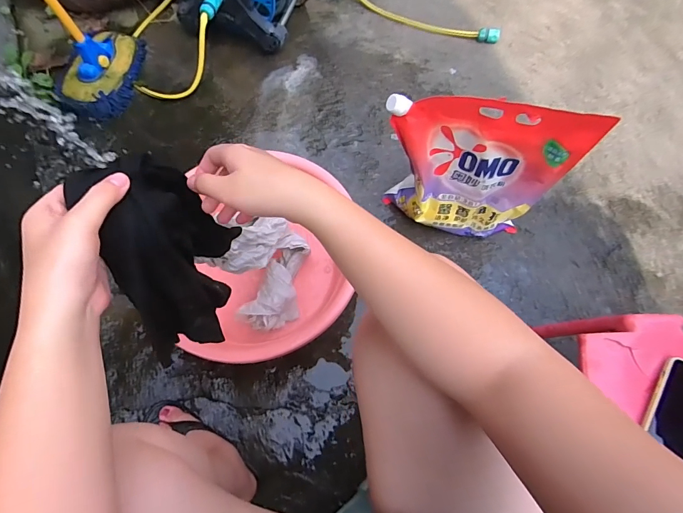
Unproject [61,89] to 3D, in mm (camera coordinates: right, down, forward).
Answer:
(-698, -417, 928)

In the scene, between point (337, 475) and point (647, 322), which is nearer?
point (647, 322)

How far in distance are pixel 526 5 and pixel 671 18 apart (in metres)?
0.41

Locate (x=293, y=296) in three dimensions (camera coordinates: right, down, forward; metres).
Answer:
(-0.107, 0.087, 0.820)

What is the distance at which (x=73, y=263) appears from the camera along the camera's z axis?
10.67 inches

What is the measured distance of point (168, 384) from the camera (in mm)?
772

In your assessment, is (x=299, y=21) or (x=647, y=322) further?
(x=299, y=21)

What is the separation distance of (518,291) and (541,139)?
36.4cm

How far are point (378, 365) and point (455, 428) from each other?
0.09 metres

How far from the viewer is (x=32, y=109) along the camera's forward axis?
1.255 ft

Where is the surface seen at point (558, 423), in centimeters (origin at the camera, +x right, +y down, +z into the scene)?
(14.1, 10.9, 24.3)

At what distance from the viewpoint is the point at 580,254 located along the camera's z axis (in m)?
0.86

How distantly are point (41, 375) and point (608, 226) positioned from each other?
3.429 feet

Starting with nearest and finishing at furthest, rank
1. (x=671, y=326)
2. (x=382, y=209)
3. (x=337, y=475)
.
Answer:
1. (x=671, y=326)
2. (x=337, y=475)
3. (x=382, y=209)

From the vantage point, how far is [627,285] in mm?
833

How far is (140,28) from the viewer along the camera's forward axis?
1.05 m

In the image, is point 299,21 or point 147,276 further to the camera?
point 299,21

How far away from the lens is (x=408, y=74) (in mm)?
1004

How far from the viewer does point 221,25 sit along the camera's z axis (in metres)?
1.05

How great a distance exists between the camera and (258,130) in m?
0.97

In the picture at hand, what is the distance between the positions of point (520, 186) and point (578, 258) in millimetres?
284

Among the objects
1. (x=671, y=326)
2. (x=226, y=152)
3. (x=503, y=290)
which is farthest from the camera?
(x=503, y=290)

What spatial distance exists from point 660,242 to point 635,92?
0.39 metres
